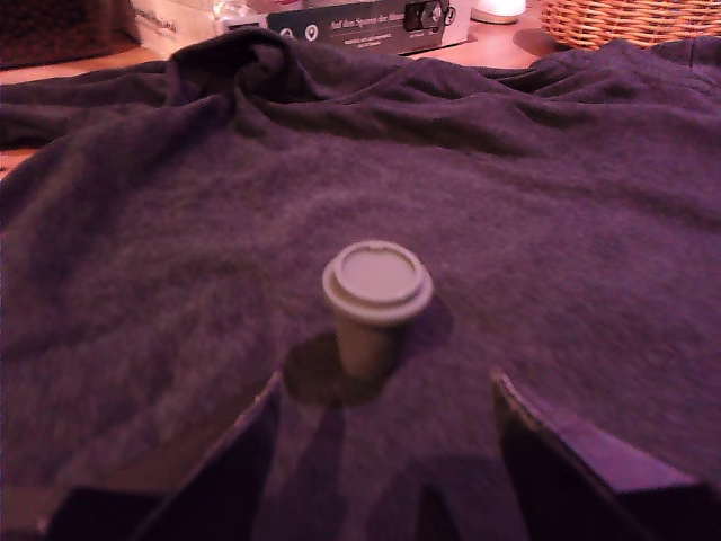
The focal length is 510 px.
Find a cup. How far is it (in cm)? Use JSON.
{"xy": [376, 284], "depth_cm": 16.1}
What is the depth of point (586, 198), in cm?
28.9
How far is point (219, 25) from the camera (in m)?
0.363
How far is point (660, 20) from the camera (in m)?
0.475
